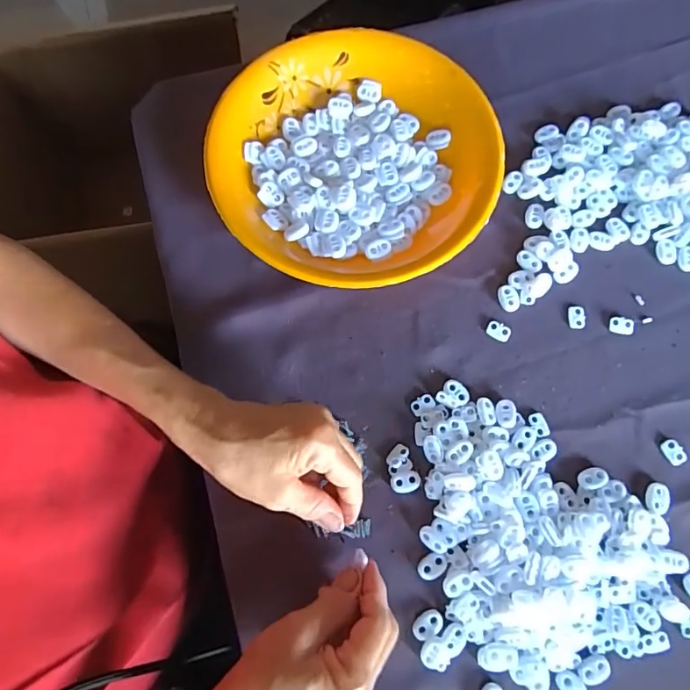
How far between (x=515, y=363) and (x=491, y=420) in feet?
0.179

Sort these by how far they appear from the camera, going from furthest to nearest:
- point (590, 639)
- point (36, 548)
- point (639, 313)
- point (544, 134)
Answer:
point (544, 134) > point (639, 313) > point (590, 639) > point (36, 548)

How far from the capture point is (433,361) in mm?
399

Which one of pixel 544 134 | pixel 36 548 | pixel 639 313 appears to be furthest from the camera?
pixel 544 134

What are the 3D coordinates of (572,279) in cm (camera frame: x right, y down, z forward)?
(19.4, -5.6, 41.7)

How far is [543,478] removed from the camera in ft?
1.197

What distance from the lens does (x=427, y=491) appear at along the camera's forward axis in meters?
0.366

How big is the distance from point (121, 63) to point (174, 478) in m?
0.780

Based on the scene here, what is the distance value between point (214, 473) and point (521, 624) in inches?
9.17

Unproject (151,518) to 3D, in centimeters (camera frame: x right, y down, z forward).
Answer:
(-14.3, 12.8, 36.3)

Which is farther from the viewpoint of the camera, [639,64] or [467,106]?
[639,64]

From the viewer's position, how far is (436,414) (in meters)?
0.384

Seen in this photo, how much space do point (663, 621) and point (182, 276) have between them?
453 mm

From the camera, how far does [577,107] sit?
1.532 ft

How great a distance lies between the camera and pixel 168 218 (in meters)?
0.434

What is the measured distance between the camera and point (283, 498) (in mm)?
297

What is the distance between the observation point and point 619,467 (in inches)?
14.81

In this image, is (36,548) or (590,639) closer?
(36,548)

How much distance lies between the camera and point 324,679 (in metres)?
0.272

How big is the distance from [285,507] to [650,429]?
0.291m

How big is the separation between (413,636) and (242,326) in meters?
0.263

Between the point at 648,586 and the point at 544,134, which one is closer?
the point at 648,586

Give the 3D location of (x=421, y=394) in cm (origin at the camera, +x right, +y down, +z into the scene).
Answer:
(6.1, 3.9, 39.0)
